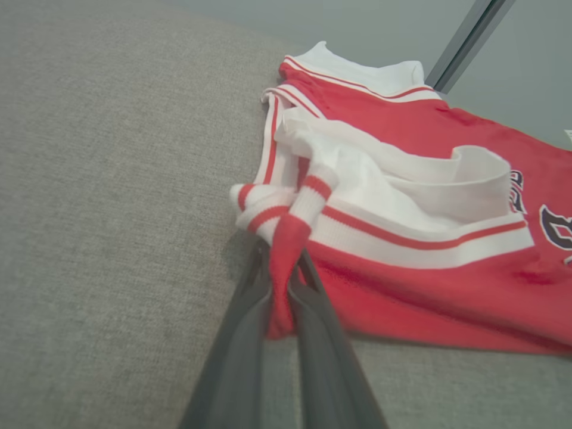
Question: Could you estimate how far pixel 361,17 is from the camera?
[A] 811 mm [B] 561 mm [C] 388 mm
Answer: [B] 561 mm

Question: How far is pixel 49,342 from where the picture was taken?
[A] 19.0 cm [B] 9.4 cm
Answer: [B] 9.4 cm

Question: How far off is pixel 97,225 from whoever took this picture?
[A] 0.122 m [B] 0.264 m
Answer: [A] 0.122 m

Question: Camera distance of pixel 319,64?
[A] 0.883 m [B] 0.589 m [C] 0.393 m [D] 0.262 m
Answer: [D] 0.262 m

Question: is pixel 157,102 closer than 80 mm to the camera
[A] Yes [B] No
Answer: [B] No

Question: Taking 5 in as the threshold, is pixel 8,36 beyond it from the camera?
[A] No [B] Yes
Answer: [B] Yes

